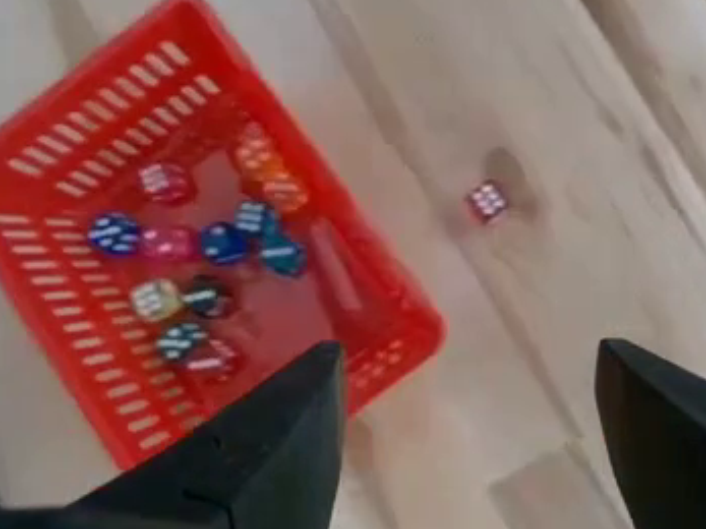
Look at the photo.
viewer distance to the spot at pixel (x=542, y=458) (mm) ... 255
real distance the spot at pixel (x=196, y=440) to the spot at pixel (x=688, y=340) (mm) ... 229
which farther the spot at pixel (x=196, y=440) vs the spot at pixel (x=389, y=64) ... spot at pixel (x=389, y=64)
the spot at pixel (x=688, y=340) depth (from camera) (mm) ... 248
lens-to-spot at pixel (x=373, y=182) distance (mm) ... 276
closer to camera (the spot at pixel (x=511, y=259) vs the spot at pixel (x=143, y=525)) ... spot at pixel (x=143, y=525)
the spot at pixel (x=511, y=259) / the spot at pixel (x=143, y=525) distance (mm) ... 232
